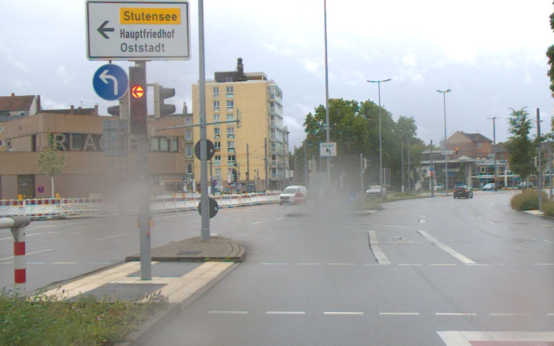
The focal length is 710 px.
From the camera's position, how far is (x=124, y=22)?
39.6 feet

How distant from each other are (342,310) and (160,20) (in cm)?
581

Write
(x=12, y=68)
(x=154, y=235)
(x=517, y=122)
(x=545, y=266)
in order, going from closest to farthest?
(x=12, y=68) < (x=545, y=266) < (x=154, y=235) < (x=517, y=122)

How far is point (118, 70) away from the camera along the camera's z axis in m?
12.1

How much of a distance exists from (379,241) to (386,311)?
11.9 meters

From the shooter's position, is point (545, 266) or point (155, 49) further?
point (545, 266)

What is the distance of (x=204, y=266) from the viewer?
14.2m

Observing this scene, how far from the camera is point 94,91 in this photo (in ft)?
39.9

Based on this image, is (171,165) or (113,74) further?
(171,165)

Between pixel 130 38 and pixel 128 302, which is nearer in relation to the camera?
pixel 128 302

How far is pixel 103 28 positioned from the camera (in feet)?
39.6

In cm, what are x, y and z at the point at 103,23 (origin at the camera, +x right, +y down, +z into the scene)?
(-287, -237, 1207)

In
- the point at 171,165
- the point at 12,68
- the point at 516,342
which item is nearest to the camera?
the point at 516,342

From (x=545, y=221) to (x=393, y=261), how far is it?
17747 millimetres

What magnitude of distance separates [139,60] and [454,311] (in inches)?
259

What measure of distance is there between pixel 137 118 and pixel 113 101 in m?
51.8

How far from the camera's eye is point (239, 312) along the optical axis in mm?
9011

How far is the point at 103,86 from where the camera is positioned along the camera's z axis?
39.6ft

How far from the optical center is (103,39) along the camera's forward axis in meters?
12.0

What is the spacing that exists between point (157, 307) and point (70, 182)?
5282cm

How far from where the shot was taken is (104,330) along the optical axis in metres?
6.90

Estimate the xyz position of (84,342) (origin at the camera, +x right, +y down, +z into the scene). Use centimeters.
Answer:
(-179, 150, 671)

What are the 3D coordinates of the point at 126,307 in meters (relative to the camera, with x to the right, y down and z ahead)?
(-1.79, 1.53, 8.55)
